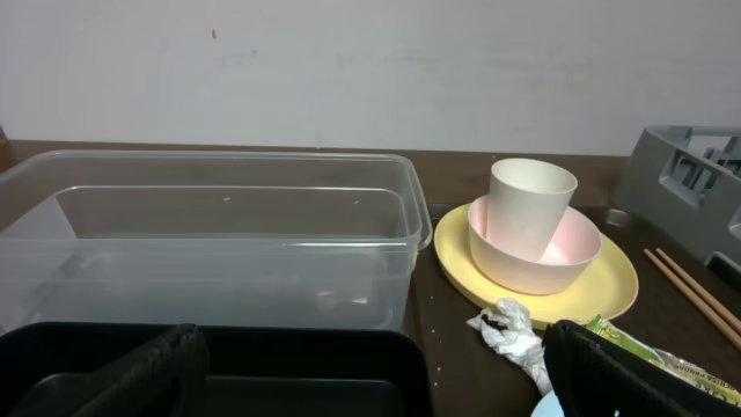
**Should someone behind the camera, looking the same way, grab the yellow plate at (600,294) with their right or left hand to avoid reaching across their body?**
Right.

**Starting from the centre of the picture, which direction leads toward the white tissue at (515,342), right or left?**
Right.

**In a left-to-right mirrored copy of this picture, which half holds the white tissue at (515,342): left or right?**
Left.

